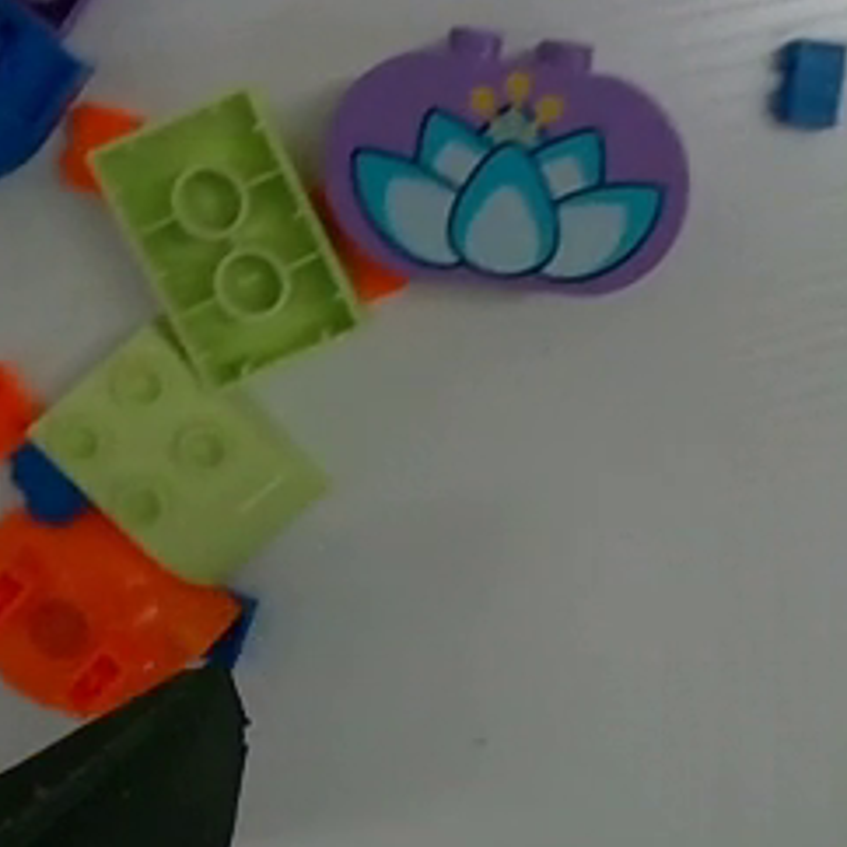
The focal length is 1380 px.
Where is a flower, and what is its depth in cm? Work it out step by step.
Location: (502, 204)
Edge pixels: (353, 167), (660, 200)
Span in the image = √((660 - 353)² + (200 - 167)²) = 309 px
Actual span ≈ 5.3 cm
Depth = focal length × actual span / span in the image = 1380 × 5.3 / 309 = 23.7 cm
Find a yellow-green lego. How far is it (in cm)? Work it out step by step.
Location: (190, 467)
Edge pixels: (95, 373), (265, 544)
Span in the image = √((265 - 95)² + (544 - 373)²) = 241 px
Actual span ≈ 4.5 cm
Depth = focal length × actual span / span in the image = 1380 × 4.5 / 241 = 25.8 cm
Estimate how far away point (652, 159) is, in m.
0.24
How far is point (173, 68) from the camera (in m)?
0.25
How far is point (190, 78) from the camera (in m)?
0.25
